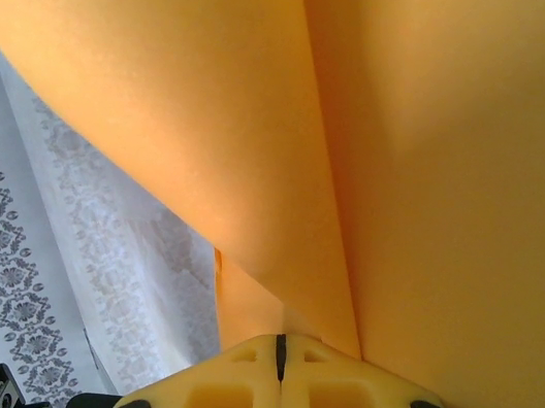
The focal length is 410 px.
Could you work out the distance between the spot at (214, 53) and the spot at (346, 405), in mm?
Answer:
Straight line: 67 mm.
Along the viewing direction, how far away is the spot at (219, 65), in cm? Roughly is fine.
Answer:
7 cm.
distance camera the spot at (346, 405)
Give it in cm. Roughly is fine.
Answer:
Close to 7 cm.
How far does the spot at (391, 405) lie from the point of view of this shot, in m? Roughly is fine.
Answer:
Around 0.06 m.
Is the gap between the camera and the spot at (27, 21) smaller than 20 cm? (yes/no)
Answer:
yes
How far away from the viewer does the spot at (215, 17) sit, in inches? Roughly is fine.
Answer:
Looks like 3 in.
